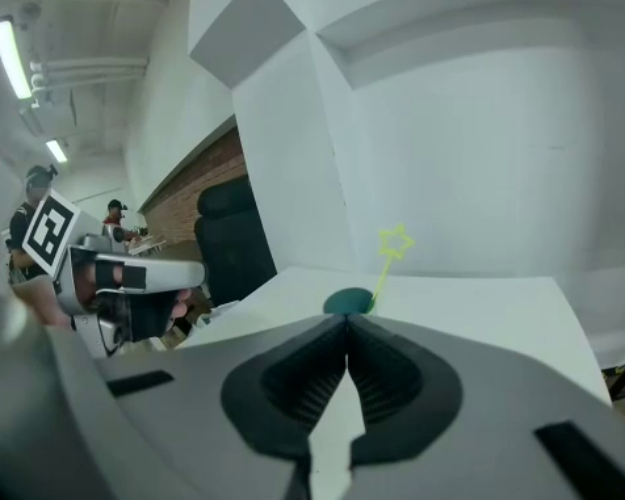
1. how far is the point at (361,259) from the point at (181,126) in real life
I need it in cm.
In the real scene, the point at (181,126) and the point at (361,259) are separated by 142.7 centimetres, point to point.
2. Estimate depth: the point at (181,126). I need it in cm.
In camera coordinates, the point at (181,126) has a depth of 108.7 centimetres.
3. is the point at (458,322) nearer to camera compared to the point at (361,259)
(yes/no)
Yes
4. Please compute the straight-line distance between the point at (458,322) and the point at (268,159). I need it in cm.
The direct distance between the point at (458,322) and the point at (268,159) works out to 68.8 centimetres.
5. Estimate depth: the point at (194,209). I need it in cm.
The point at (194,209) appears at a camera distance of 173.3 centimetres.
